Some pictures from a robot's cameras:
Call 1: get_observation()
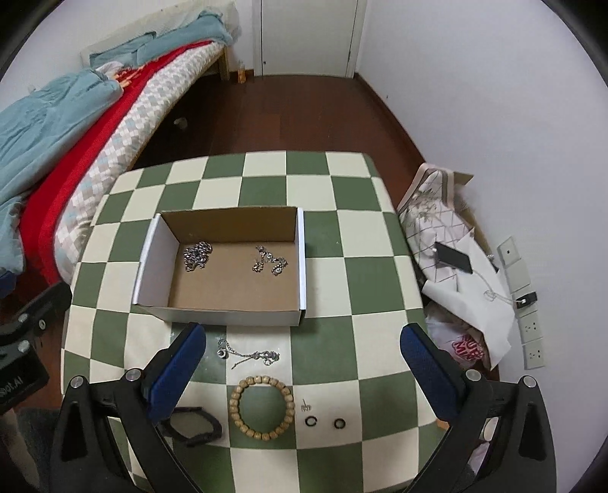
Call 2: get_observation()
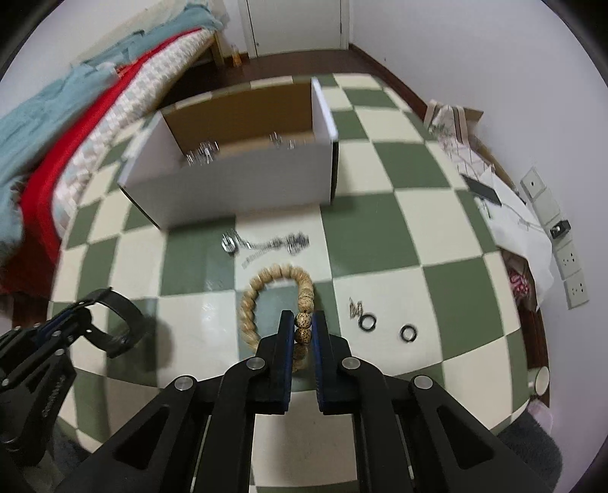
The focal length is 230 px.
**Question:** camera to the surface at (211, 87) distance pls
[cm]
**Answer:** 125.0 centimeters

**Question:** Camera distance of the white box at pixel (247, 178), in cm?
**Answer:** 16.3 centimeters

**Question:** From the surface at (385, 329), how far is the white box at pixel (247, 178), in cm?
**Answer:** 14.9 centimeters

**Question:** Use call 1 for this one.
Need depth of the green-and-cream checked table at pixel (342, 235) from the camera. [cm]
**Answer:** 32.4 centimeters

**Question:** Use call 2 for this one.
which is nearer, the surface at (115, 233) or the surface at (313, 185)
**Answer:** the surface at (313, 185)

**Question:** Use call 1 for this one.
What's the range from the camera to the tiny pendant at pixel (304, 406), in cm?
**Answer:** 21.9 centimeters

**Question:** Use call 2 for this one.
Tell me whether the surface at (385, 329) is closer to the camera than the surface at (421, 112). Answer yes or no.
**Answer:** yes

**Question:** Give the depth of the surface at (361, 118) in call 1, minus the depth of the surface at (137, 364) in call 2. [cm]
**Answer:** 116.0 centimeters

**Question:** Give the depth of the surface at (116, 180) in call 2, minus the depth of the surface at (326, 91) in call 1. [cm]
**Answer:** -124.8 centimeters

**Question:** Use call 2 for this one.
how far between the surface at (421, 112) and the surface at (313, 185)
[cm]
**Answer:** 122.6 centimeters

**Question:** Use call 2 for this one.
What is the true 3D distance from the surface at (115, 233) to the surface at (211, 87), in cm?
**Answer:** 163.6 centimeters

